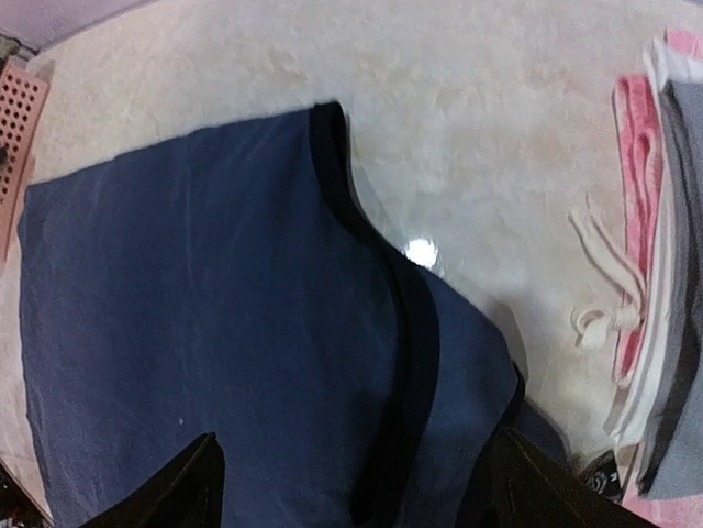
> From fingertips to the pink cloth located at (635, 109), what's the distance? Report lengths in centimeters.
23.1 centimeters
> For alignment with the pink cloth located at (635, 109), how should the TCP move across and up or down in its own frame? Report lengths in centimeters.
right: 16.6 centimeters, up: 10.0 centimeters
